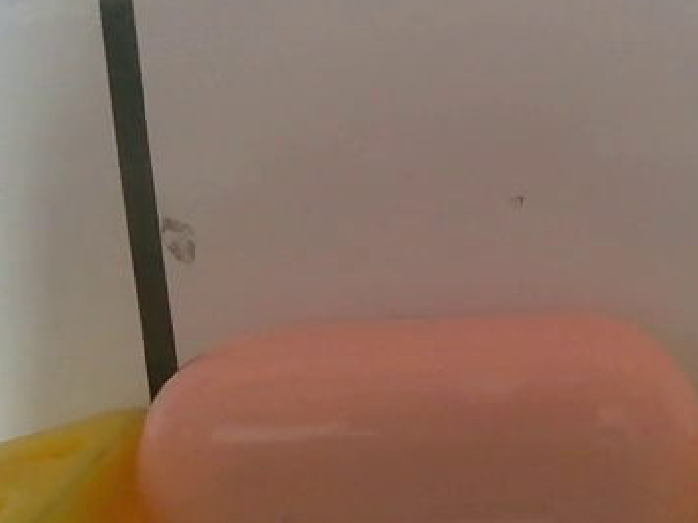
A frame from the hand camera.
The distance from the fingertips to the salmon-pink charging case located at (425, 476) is 2.2 centimeters.
